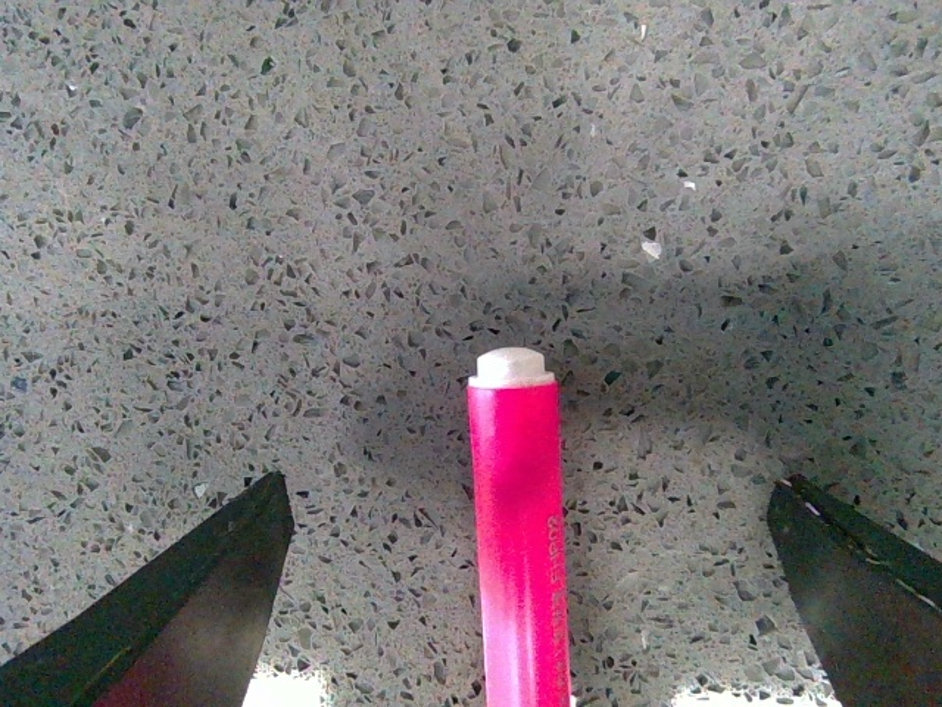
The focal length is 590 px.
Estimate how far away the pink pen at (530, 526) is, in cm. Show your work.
Physical size ≈ 1.5 cm
Opposite edges: (476, 530), (563, 525)
Size in the image = √((563 − 476)² + (530 − 525)²) = 87 px
Distance from the camera = focal length × physical size / size in the image = 590 × 1.5 / 87 = 10.2 cm
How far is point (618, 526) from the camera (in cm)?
10.7
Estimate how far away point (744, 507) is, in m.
0.103
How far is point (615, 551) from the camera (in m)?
0.107
